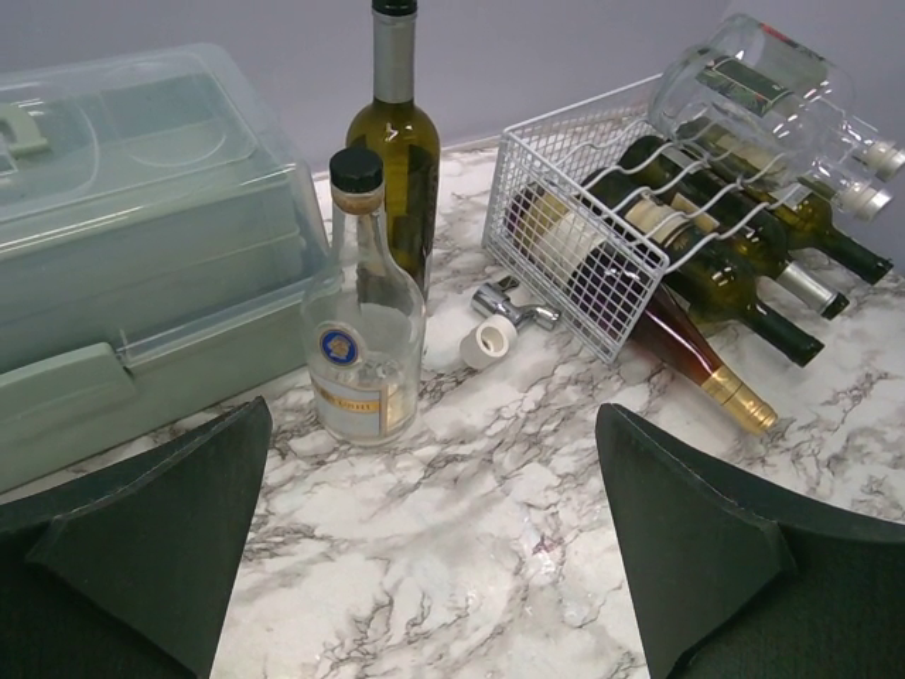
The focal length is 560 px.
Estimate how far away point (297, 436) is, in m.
0.473
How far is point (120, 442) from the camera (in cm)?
44.5
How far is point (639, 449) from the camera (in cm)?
11.6
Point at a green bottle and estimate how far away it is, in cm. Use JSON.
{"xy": [717, 286], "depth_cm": 54.4}
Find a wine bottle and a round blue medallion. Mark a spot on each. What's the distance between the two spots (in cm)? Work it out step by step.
Wine bottle: pixel (390, 126), depth ≈ 39.7 cm
Round blue medallion: pixel (337, 345), depth ≈ 36.1 cm
Gap in the image plane ≈ 16.0 cm
Depth gap = 39.7 − 36.1 = 3.6 cm
Total distance = √(gap in the image plane² + depth gap²) = √(16.0² + 3.6²) = 16.4 cm
